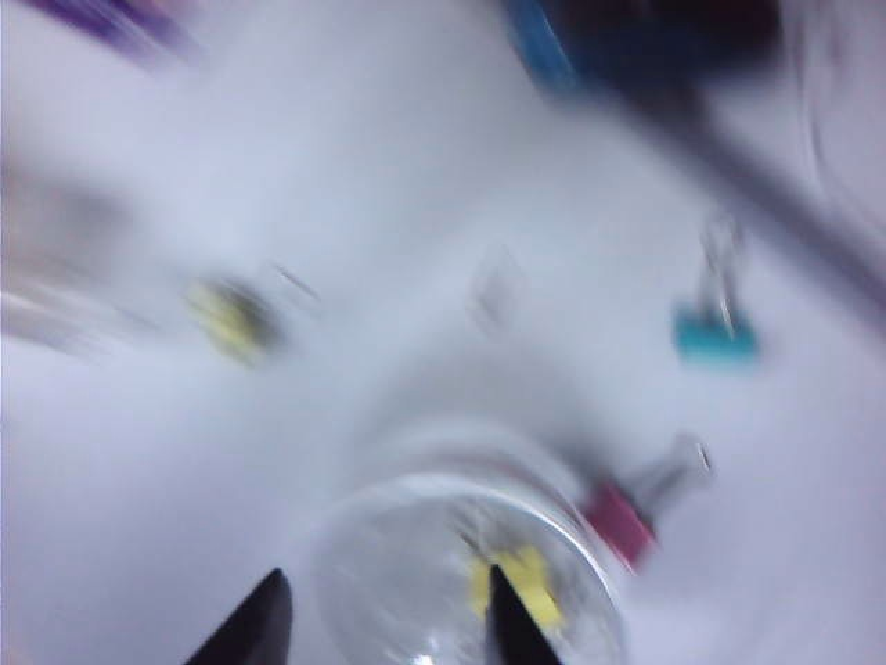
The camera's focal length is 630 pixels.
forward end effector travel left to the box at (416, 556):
9.3cm.
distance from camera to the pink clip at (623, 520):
22.8cm.
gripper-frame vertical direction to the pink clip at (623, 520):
Down.
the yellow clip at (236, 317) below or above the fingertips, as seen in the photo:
Above.
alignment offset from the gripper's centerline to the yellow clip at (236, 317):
7.5cm to the left, then 3.9cm down.
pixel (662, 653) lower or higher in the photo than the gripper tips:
Lower.
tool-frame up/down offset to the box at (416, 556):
11.1cm down.
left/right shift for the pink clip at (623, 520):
6.9cm to the right.
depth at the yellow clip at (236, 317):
23.9cm.
